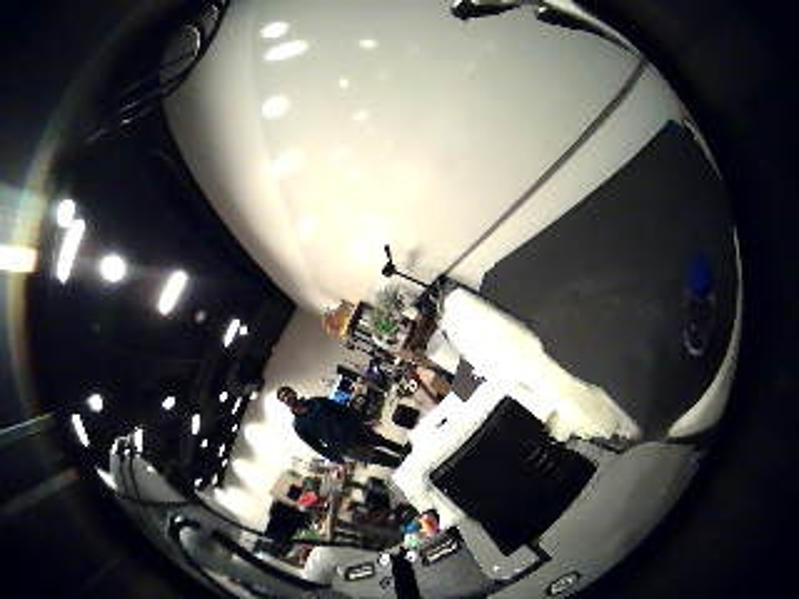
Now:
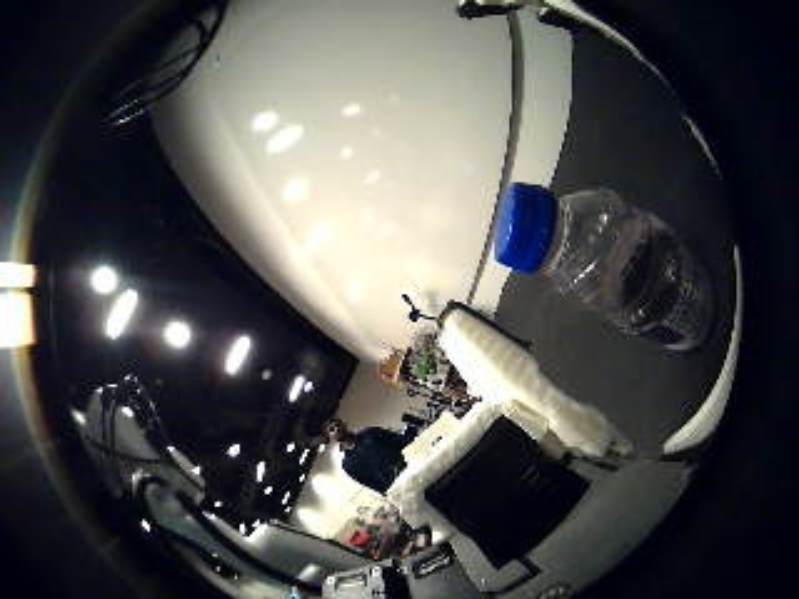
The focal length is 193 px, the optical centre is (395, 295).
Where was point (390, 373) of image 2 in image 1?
[337, 325]
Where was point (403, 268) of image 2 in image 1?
[393, 217]
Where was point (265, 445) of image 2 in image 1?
[198, 395]
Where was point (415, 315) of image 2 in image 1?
[390, 271]
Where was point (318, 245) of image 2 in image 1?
[295, 169]
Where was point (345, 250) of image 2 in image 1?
[329, 181]
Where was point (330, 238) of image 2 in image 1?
[316, 162]
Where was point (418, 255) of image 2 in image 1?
[418, 208]
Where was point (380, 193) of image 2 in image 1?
[411, 127]
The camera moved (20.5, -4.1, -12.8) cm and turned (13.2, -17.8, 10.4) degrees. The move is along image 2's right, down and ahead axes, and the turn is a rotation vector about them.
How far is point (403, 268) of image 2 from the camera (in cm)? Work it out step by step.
Same point in image 1: (393, 217)
Lens distortion: small
With the camera's turn undone = (393, 217) rotated by (-13.2, 17.8, -10.4) degrees = (443, 260)
Parallax in x = 443 - 403 = 40 px
Pixels from centre = 443 - 395 = 48 px
Depth = (focal length · move right - pixels from centre · move ahead) / parallax = (193 · 20.5 - 48 · (-12.8)) / 40 = (3956.5 - (-614.4)) / 40 = 4570.9 / 40 = 114.3 cm
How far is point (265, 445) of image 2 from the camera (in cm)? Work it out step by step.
Same point in image 1: (198, 395)
Lens distortion: too large to triangulate
Estimated depth ≈ 312.9 cm
